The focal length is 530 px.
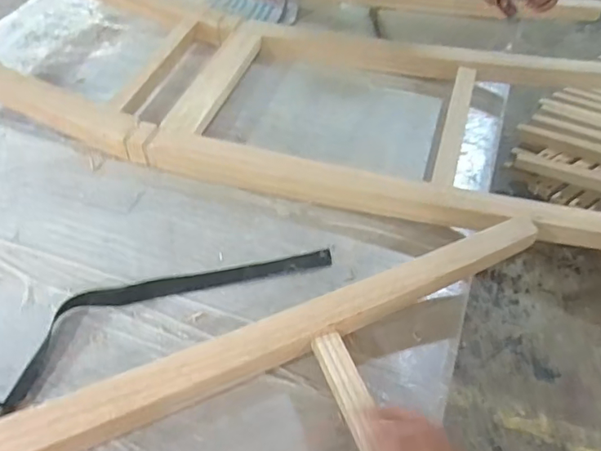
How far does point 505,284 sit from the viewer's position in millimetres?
1497

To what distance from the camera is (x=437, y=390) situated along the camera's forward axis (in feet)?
1.902

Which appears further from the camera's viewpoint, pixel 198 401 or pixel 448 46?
pixel 448 46

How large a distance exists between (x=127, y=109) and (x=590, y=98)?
4.295ft

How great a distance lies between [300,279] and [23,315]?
32.8cm

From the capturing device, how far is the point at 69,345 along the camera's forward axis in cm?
61.0

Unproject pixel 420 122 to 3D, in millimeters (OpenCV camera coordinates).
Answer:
(192, -163, 841)

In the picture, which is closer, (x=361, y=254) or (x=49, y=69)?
(x=361, y=254)

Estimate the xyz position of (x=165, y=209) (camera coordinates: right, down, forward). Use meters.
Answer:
(-0.186, -0.022, 0.736)

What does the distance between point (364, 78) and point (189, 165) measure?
1.199 feet

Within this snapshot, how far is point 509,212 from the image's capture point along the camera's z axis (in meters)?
0.676

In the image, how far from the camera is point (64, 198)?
0.751 meters

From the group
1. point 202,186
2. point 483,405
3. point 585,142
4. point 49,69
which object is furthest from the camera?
point 585,142

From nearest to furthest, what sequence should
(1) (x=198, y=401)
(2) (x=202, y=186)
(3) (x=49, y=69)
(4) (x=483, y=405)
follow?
1. (1) (x=198, y=401)
2. (2) (x=202, y=186)
3. (3) (x=49, y=69)
4. (4) (x=483, y=405)

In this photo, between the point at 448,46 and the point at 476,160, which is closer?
the point at 476,160

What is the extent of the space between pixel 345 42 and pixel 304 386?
67.7 centimetres

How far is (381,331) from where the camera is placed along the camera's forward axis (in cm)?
62.2

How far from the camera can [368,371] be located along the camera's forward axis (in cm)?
59.3

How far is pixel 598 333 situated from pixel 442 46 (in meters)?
0.926

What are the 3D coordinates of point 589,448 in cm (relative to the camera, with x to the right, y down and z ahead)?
(68.0, 52.3, 124.2)

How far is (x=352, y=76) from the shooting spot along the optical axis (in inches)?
37.24

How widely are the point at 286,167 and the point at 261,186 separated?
0.153ft

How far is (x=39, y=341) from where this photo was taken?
613mm
